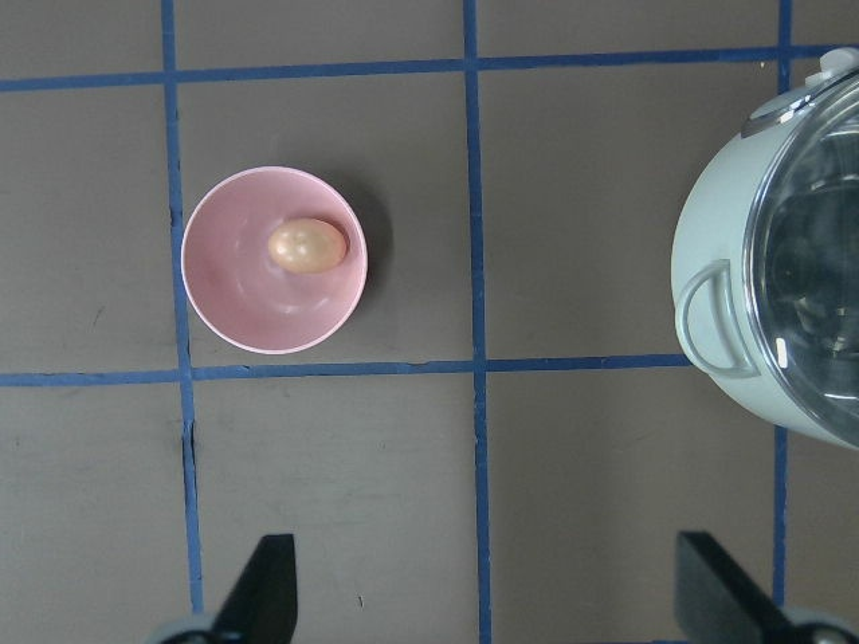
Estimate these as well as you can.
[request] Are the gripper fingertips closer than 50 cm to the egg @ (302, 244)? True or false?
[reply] true
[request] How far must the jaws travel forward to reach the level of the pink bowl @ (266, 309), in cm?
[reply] Looks like 33.9 cm.
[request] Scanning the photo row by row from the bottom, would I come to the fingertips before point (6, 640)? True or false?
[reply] False.
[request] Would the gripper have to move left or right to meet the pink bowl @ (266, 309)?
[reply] Easy: left.
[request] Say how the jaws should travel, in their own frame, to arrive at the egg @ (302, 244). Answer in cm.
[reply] It's 10.9 cm left, 8.4 cm up and 31.0 cm forward in the gripper's frame.
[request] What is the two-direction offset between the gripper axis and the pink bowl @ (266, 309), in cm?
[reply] Move 14.5 cm left and 3.4 cm up.
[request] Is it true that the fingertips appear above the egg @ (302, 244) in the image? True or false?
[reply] False.
